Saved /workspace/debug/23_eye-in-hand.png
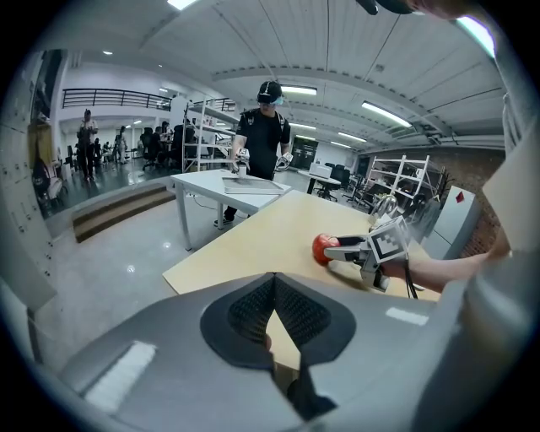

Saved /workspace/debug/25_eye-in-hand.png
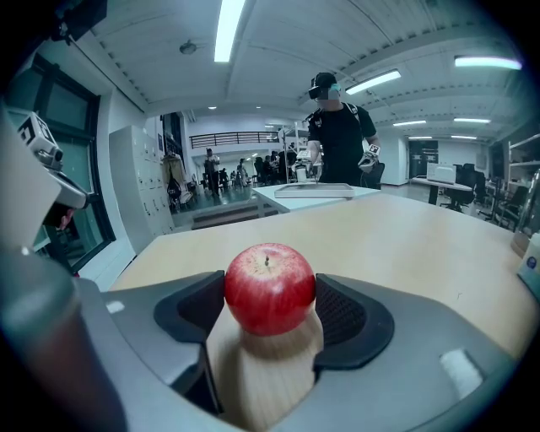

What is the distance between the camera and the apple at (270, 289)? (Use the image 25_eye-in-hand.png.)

It's 7 cm away.

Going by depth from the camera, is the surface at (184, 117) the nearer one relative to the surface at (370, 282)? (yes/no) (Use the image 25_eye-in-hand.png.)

No.

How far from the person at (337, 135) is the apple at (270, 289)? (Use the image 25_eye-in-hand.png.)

Roughly 105 cm.

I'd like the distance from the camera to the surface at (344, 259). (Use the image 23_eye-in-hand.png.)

27 cm from the camera.

